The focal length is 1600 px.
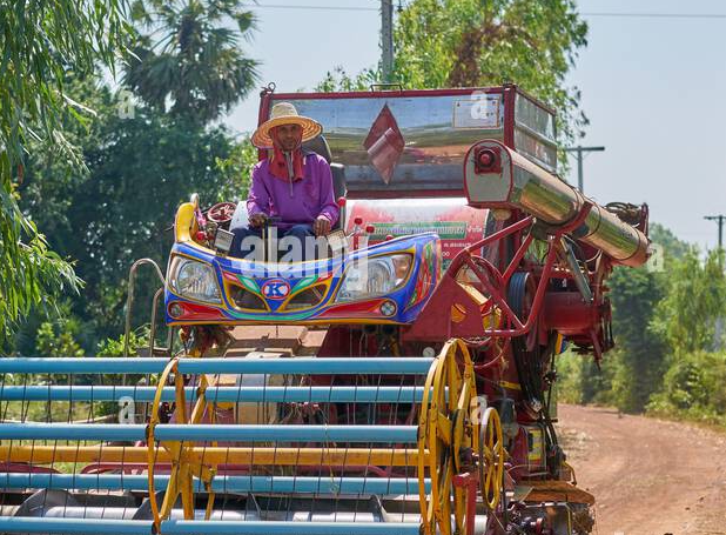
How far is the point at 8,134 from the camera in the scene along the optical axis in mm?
11244

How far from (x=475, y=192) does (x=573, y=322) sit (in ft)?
8.25

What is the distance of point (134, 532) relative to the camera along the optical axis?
941 centimetres

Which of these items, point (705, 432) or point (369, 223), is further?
point (705, 432)

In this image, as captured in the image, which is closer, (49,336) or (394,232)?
(394,232)

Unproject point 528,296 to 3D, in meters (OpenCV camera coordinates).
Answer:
(1.31, 0.24, 12.79)

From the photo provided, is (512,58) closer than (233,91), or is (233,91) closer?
(512,58)

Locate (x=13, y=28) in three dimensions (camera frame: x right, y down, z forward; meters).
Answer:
(-2.41, -1.64, 10.99)

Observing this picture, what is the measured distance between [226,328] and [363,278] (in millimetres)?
1147

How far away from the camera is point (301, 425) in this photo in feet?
33.0

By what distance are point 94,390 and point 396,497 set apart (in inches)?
78.0

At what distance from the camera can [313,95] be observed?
44.9 feet

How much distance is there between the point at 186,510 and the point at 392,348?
7.67 ft

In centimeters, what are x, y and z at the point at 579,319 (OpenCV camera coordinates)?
(179, 43, 1326)

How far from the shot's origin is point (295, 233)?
11.8m

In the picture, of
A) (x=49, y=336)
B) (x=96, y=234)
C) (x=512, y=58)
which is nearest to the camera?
(x=49, y=336)

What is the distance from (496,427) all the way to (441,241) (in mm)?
2480

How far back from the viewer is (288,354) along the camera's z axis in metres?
11.1

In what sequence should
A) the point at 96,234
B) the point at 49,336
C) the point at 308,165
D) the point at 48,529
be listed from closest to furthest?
1. the point at 48,529
2. the point at 308,165
3. the point at 49,336
4. the point at 96,234

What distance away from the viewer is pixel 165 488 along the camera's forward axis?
9.76 metres

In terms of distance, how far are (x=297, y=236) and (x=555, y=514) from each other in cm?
311

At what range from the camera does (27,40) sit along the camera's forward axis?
11089 millimetres

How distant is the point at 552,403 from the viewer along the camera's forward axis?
46.0 feet
